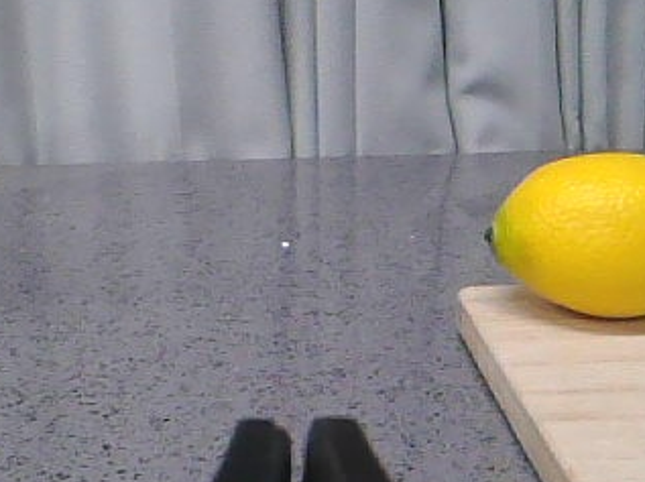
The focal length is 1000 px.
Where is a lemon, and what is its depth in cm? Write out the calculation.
Position in the image: (615, 234)
Edge pixels: (610, 153), (610, 316)
Size in pixels = 316 - 153 = 163 px
Physical size ≈ 6.2 cm
Distance from the camera = focal length * physical size / size in pixels = 1000 * 6.2 / 163 = 38.0 cm
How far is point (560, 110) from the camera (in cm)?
74.4
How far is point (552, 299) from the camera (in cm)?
38.7
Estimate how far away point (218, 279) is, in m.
0.499
